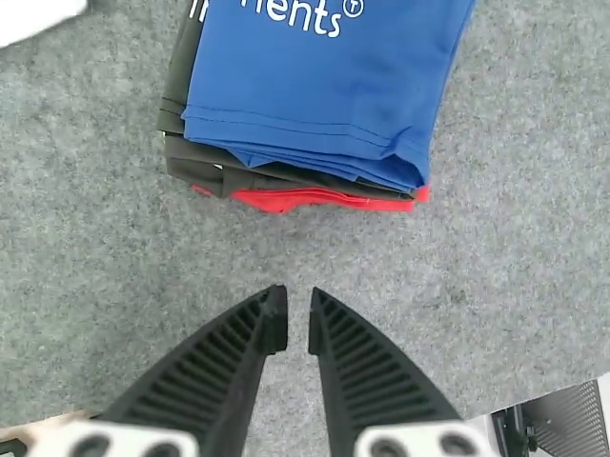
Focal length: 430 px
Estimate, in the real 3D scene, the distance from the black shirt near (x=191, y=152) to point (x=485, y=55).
8.9 in
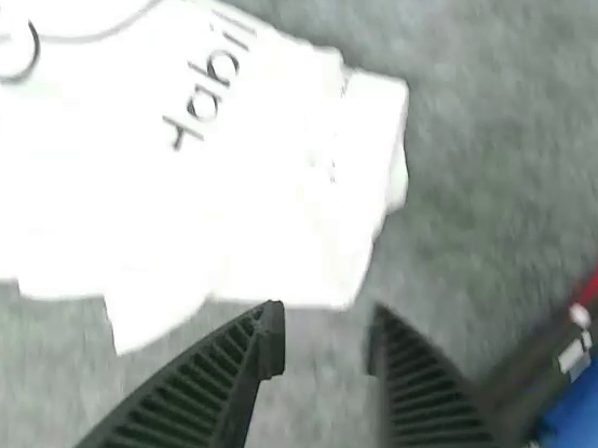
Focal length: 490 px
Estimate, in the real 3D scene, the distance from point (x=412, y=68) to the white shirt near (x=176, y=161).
4.5 in
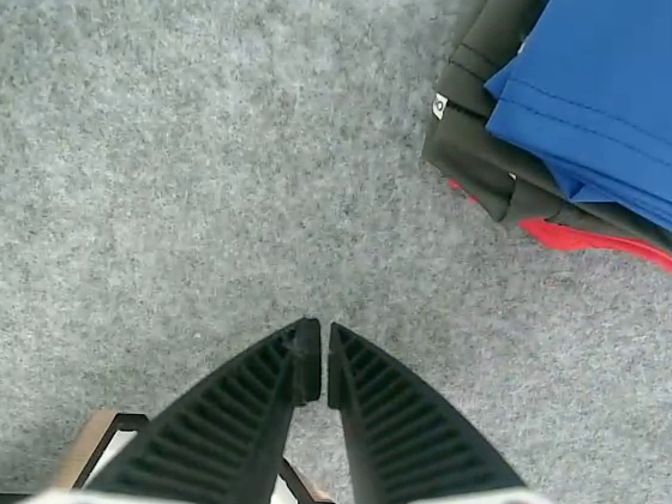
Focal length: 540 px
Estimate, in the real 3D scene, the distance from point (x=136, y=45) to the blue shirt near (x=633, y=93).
6.8 in
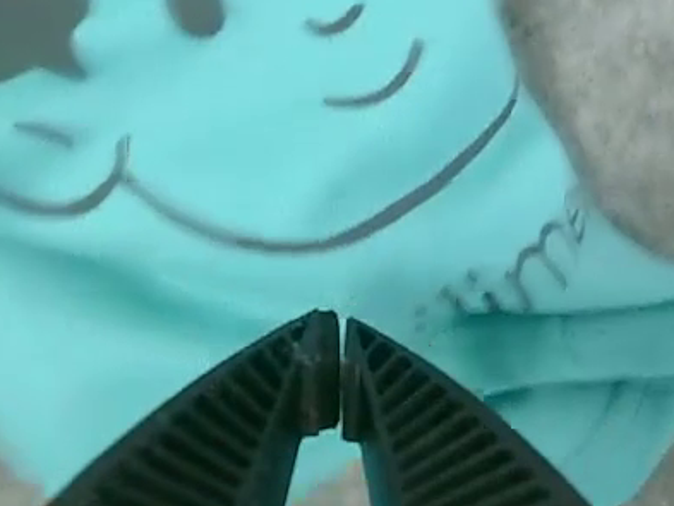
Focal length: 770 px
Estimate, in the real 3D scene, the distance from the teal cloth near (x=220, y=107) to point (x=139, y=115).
0.7 in
